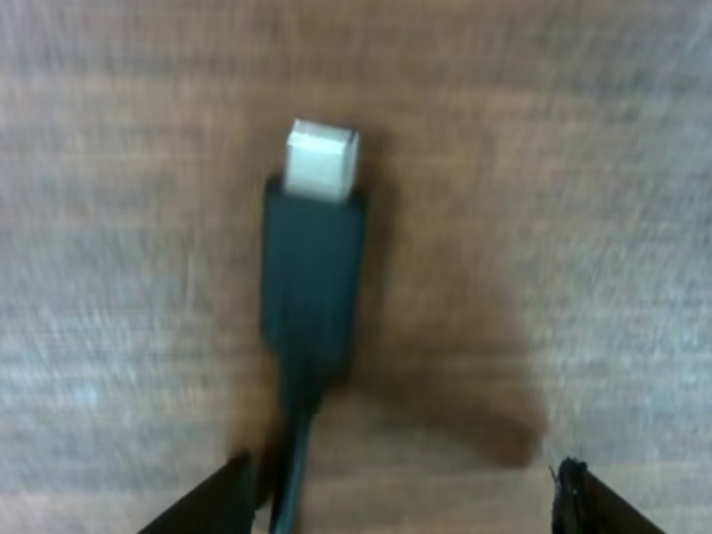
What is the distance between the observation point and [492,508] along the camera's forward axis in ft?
0.327

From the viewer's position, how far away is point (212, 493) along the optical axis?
3.13 inches

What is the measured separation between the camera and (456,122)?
0.224 feet

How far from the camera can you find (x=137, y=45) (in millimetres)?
63

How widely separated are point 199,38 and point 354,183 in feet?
0.075

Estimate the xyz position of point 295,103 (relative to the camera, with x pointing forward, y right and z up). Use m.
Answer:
(0.066, -0.007, 0.018)

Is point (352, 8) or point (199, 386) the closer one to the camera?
point (352, 8)

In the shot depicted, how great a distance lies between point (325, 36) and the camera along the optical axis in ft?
0.207

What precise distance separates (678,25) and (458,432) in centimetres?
6.4

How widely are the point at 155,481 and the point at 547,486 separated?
65 mm

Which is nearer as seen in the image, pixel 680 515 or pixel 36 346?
pixel 36 346

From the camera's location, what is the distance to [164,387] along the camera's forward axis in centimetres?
8.3

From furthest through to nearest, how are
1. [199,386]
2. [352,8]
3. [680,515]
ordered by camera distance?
[680,515] → [199,386] → [352,8]

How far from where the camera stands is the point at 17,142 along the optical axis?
0.219ft

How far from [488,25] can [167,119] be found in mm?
37

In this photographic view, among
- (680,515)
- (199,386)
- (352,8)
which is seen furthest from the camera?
(680,515)

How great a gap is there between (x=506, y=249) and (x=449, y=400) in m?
0.026

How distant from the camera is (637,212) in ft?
0.246

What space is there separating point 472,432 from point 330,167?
4.9 centimetres

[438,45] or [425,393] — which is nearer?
[438,45]

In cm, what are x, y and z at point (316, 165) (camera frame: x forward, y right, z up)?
(6.8, -0.4, 1.2)

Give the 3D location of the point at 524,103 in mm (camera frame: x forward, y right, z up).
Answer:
(68, 20, 19)

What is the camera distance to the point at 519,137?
0.069 metres
